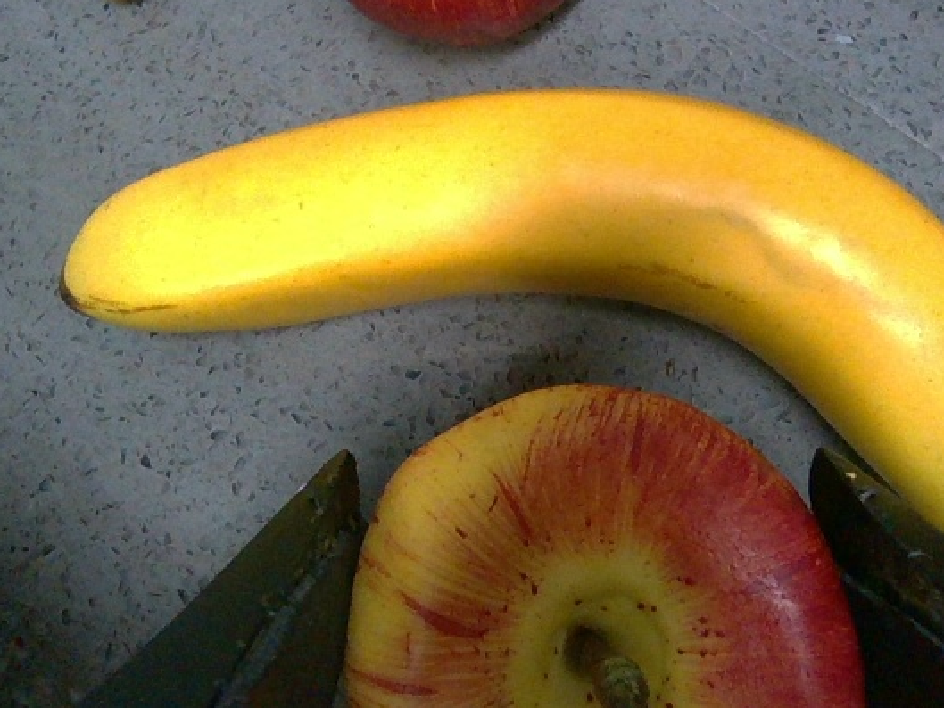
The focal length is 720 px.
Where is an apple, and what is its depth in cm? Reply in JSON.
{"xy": [605, 571], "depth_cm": 7.8}
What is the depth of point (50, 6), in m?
0.20
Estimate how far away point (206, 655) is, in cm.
6.3
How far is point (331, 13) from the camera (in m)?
0.19
